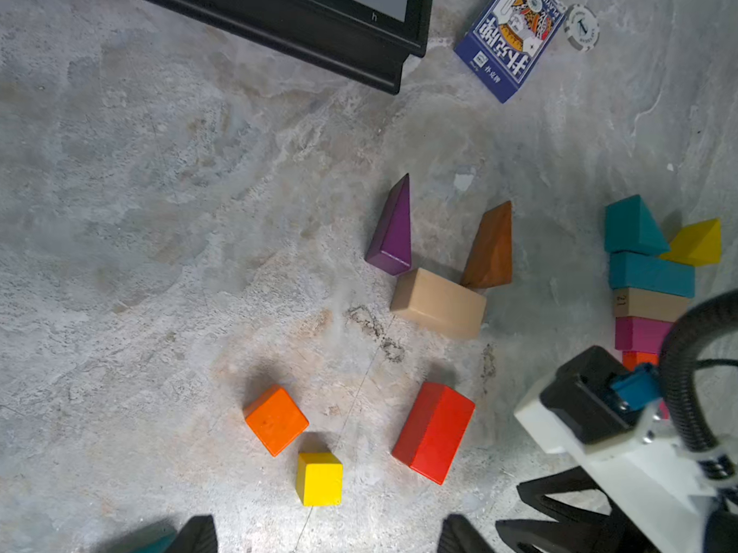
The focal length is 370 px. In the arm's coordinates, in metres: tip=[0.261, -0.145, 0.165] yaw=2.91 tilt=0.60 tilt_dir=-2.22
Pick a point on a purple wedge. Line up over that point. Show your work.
Purple wedge: at (392, 235)
Spot straight below the gripper: (267, 431)
Offset right in the picture ≈ 0.083 m
Offset up in the picture ≈ 0.118 m
Picture right, in the arm's axes = (cos(yaw), sin(yaw)) = (cos(2.91), sin(2.91)) = (-0.973, 0.230)
Picture up, in the arm's axes = (-sin(yaw), cos(yaw)) = (-0.230, -0.973)
Move = offset right × picture right + offset up × picture up = 0.083 × (-0.973, 0.230) + 0.118 × (-0.230, -0.973) = (-0.108, -0.096) m
Goal = tip + move = (0.261, -0.145) + (-0.108, -0.096) = (0.153, -0.241) m
Distance to move = √((-0.108)² + (-0.096)²) = 0.144 m
Lined up before the move (within 0.02 m)? 0.144 ≥ 0.02, so no
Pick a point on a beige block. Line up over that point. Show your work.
Beige block: at (440, 304)
Spot straight below the gripper: (267, 431)
Offset right in the picture ≈ 0.119 m
Offset up in the picture ≈ 0.075 m
Picture right, in the arm's axes = (cos(yaw), sin(yaw)) = (cos(2.91), sin(2.91)) = (-0.973, 0.230)
Picture up, in the arm's axes = (-sin(yaw), cos(yaw)) = (-0.230, -0.973)
Move = offset right × picture right + offset up × picture up = 0.119 × (-0.973, 0.230) + 0.075 × (-0.230, -0.973) = (-0.133, -0.046) m
Goal = tip + move = (0.261, -0.145) + (-0.133, -0.046) = (0.128, -0.191) m
Distance to move = √((-0.133)² + (-0.046)²) = 0.141 m
Lined up before the move (within 0.02 m)? 0.141 ≥ 0.02, so no
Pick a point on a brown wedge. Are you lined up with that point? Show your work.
Brown wedge: at (490, 246)
Spot straight below the gripper: (267, 431)
Offset right in the picture ≈ 0.167 m
Offset up in the picture ≈ 0.119 m
Picture right, in the arm's axes = (cos(yaw), sin(yaw)) = (cos(2.91), sin(2.91)) = (-0.973, 0.230)
Picture up, in the arm's axes = (-sin(yaw), cos(yaw)) = (-0.230, -0.973)
Move = offset right × picture right + offset up × picture up = 0.167 × (-0.973, 0.230) + 0.119 × (-0.230, -0.973) = (-0.190, -0.077) m
Goal = tip + move = (0.261, -0.145) + (-0.190, -0.077) = (0.071, -0.222) m
Distance to move = √((-0.190)² + (-0.077)²) = 0.205 m
Lined up (within 0.02 m)? 0.205 ≥ 0.02, so no
